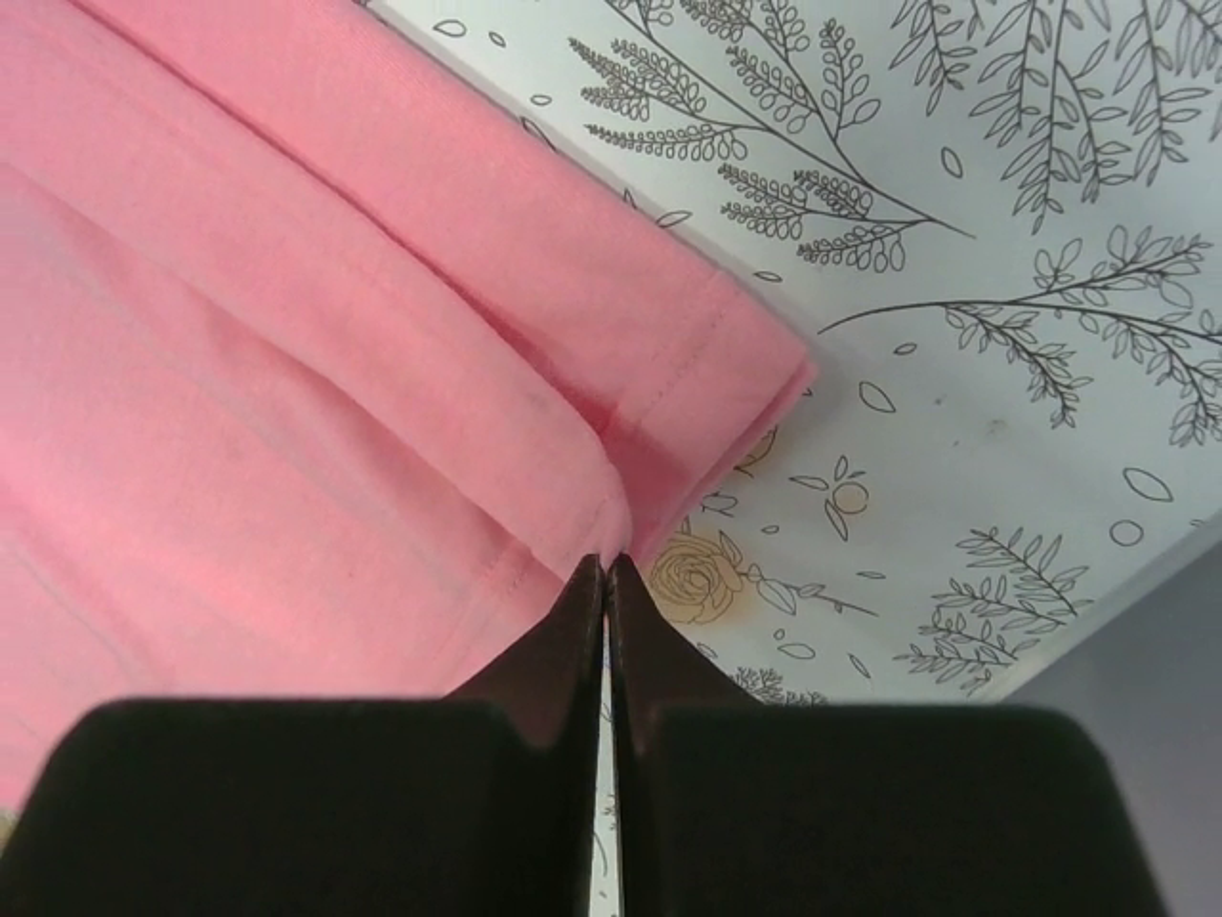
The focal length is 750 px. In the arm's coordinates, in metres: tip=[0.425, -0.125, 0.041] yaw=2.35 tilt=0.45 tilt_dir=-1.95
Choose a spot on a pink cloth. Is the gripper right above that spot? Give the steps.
Pink cloth: pixel (289, 440)
Going straight down, the gripper lands at: (614, 536)
Offset right in the image ~ -0.081 m
Offset up in the image ~ 0.009 m
Image right, in the arm's axes = (cos(yaw), sin(yaw)) = (cos(2.35), sin(2.35)) = (-0.703, 0.711)
Image up, in the arm's axes = (-sin(yaw), cos(yaw)) = (-0.711, -0.703)
Move = offset right * image right + offset up * image up = -0.081 * (-0.703, 0.711) + 0.009 * (-0.711, -0.703) = (0.051, -0.064) m
New position = tip + move = (0.425, -0.125) + (0.051, -0.064) = (0.476, -0.189) m
Length of the move = sqrt(0.051**2 + (-0.064)**2) = 0.082 m
Lined up (within 0.02 m)? 0.082 >= 0.02, so no
